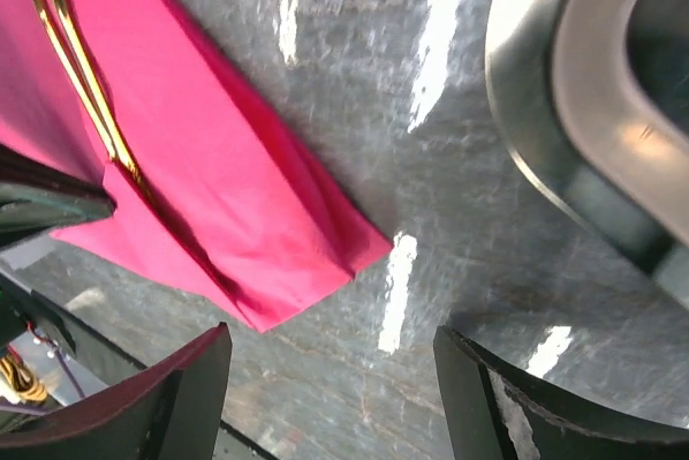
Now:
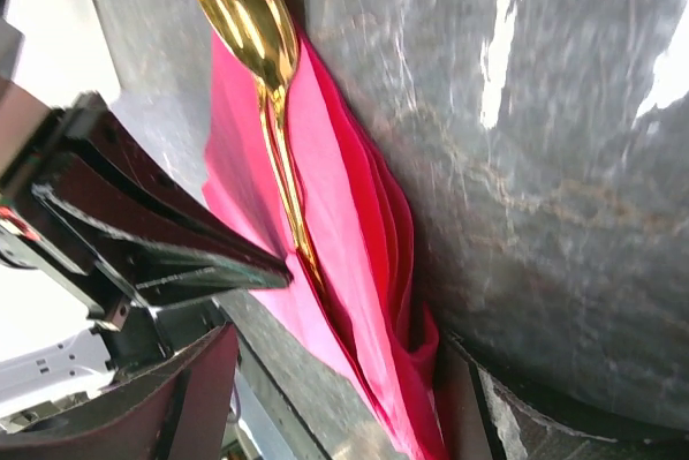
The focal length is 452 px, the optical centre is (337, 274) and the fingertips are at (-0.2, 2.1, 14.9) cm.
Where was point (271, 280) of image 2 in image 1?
[90, 209]
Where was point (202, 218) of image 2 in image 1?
out of view
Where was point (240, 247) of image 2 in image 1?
[41, 174]
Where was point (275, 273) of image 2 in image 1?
[94, 200]
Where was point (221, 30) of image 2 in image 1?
out of view
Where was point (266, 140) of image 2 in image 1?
[52, 35]
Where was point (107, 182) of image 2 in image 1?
out of view
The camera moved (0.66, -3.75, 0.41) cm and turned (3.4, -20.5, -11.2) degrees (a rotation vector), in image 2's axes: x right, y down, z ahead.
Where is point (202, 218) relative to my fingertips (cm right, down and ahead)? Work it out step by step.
Match in image 1: out of view, so can't triangulate
Depth ~ 22.5 cm
Right of the camera = (x - centre x) * depth / focal length = (202 - 337) * 22.5 / 452 = -6.7 cm
Down from the camera = (y - centre y) * depth / focal length = (218 - 274) * 22.5 / 452 = -2.8 cm
Offset = (right, down, depth) - fingertips = (-6.7, -2.8, 22.5) - (-0.2, 2.1, 14.9) = (-6.5, -4.9, 7.6) cm
Between the fingers? no
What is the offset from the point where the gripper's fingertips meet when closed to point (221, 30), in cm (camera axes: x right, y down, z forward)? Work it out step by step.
Match in image 1: out of view, so can't triangulate
Depth ~ 14.4 cm
Right of the camera = (x - centre x) * depth / focal length = (221 - 337) * 14.4 / 452 = -3.7 cm
Down from the camera = (y - centre y) * depth / focal length = (30 - 274) * 14.4 / 452 = -7.8 cm
Offset = (right, down, depth) - fingertips = (-3.7, -7.8, 14.4) - (-0.2, 2.1, 14.9) = (-3.5, -9.9, -0.5) cm
Between the fingers? no
